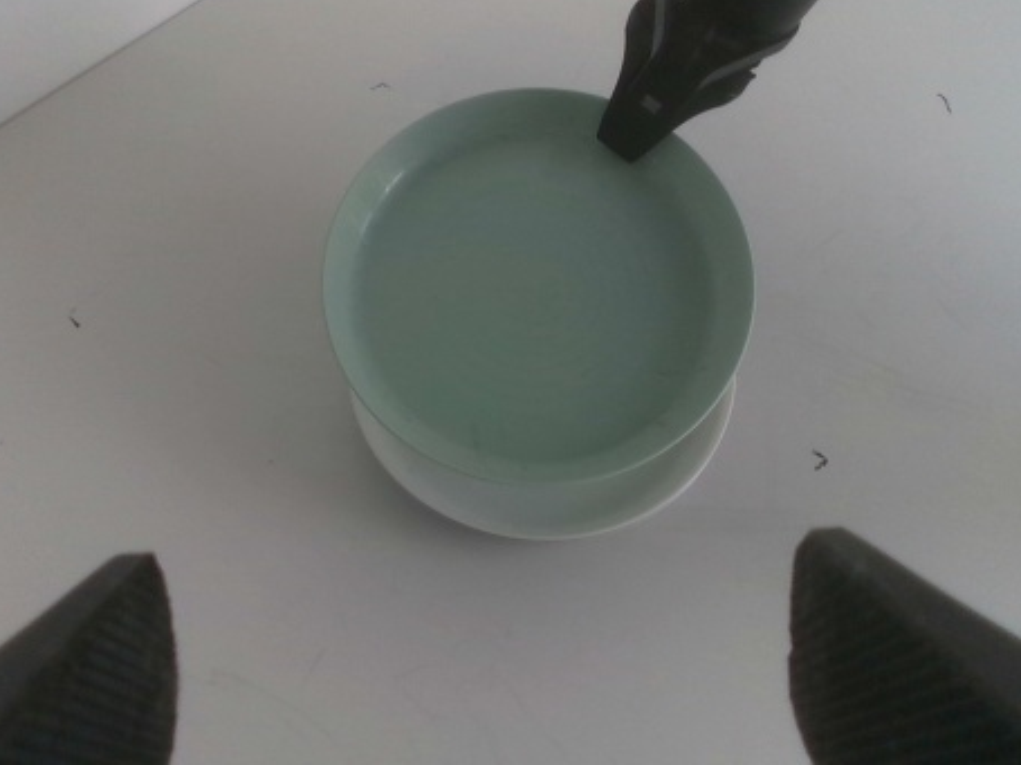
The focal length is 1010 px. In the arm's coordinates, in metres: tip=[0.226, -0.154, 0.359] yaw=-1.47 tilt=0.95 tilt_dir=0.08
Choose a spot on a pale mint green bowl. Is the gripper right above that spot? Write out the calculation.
Pale mint green bowl: pixel (537, 295)
Going straight down, the gripper lands: below the image
Gap right in the image ≈ 0.037 m
Gap up in the image ≈ 0.228 m
Image right, in the arm's axes = (cos(yaw), sin(yaw)) = (cos(-1.47), sin(-1.47)) = (0.101, -0.995)
Image up, in the arm's axes = (-sin(yaw), cos(yaw)) = (0.995, 0.101)
Move = gap right · image right + gap up · image up = 0.037 · (0.101, -0.995) + 0.228 · (0.995, 0.101) = (0.231, -0.014) m
New position = tip + move = (0.226, -0.154) + (0.231, -0.014) = (0.457, -0.168) m
Length of the move = √(0.231² + (-0.014)²) = 0.231 m
Lined up (within 0.02 m)? 0.231 ≥ 0.02, so no
